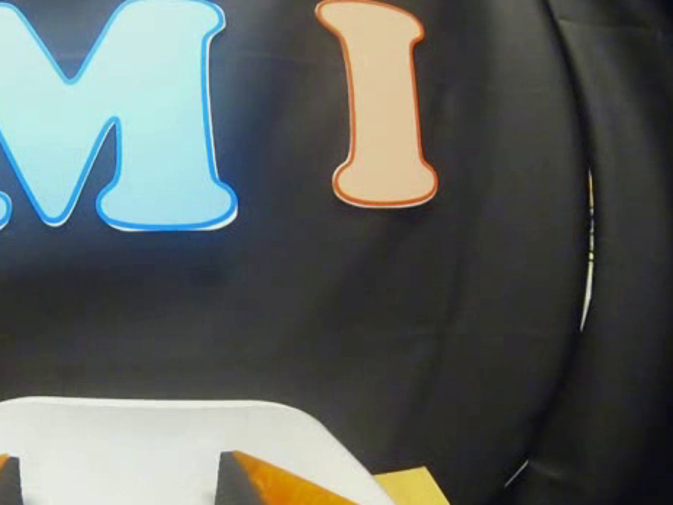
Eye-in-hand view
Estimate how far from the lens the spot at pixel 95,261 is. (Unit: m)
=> It's 0.428 m away.
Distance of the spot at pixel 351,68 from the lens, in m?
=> 0.508 m.
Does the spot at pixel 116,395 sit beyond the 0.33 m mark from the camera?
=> Yes.
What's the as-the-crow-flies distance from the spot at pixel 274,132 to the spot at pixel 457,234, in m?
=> 0.282 m
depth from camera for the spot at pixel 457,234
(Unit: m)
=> Depth: 0.606 m.
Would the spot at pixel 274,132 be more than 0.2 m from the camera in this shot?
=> Yes.
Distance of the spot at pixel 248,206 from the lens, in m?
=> Depth: 0.481 m.
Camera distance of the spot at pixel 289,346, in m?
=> Roughly 0.535 m from the viewpoint.
